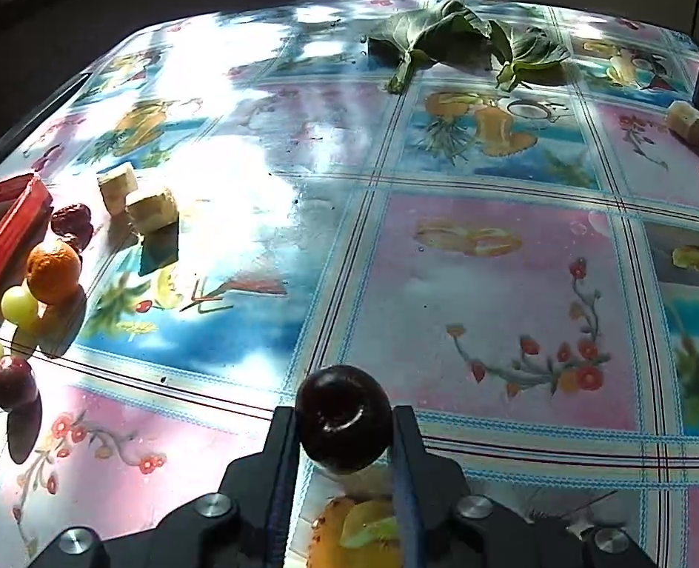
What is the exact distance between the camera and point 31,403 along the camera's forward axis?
18.7 cm

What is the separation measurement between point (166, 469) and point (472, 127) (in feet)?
0.908

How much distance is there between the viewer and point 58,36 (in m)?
1.282

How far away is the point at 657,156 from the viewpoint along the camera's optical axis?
0.261m

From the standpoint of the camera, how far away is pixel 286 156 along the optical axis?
0.292 meters

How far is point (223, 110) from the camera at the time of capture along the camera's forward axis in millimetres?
358

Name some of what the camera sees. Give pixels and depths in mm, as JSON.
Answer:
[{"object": "dark plum", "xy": [343, 421], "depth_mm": 109}]

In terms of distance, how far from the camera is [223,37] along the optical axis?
48.9 cm

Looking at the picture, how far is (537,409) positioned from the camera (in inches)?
6.34

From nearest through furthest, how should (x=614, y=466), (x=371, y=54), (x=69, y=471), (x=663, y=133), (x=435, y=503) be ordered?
1. (x=435, y=503)
2. (x=614, y=466)
3. (x=69, y=471)
4. (x=663, y=133)
5. (x=371, y=54)

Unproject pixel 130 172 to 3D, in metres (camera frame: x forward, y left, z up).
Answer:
(0.268, 0.142, 0.074)

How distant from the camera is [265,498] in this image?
7.7cm

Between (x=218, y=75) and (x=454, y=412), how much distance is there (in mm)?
409

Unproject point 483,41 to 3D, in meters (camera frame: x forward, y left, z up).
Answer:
(0.399, -0.134, 0.244)

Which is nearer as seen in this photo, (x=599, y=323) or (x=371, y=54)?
(x=599, y=323)

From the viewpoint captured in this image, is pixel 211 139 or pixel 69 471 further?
pixel 211 139

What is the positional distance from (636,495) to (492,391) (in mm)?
72

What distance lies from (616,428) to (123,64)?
65.1cm
